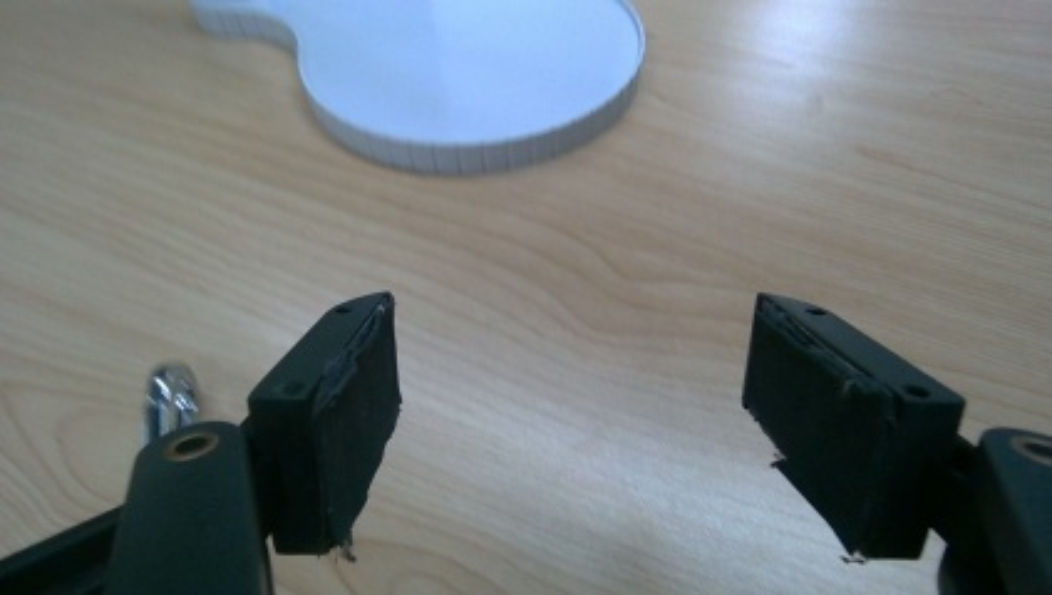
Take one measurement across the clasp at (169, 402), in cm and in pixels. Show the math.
Real size: about 1.6 cm
Opposite edges: (145, 402), (197, 402)
Size in the image = 197 - 145 = 52 px
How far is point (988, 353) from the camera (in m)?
0.18
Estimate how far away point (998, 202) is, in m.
0.21
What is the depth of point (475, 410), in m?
0.17
